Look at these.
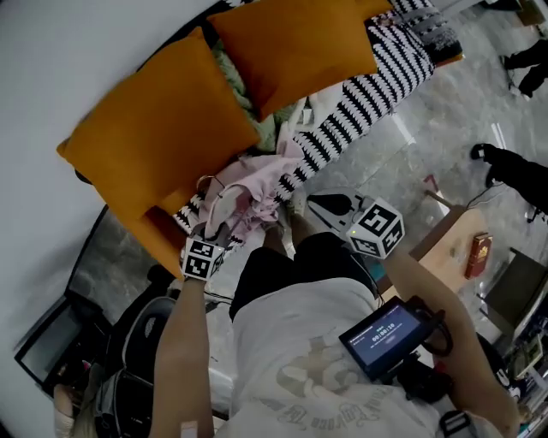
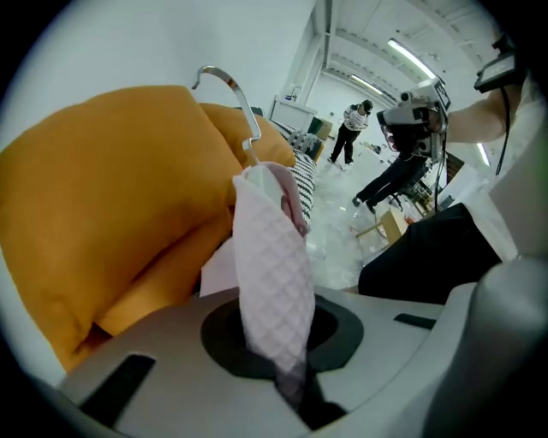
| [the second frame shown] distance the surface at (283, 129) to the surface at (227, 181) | 105.8 centimetres |
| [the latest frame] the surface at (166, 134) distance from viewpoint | 16.0 centimetres |
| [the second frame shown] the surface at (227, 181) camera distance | 23.8 centimetres |
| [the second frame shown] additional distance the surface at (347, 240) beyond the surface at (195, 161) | 93.4 centimetres |
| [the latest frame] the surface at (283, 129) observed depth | 99.8 centimetres |
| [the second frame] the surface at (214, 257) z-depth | 27.2 centimetres |
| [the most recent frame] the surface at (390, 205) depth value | 237.6 centimetres |
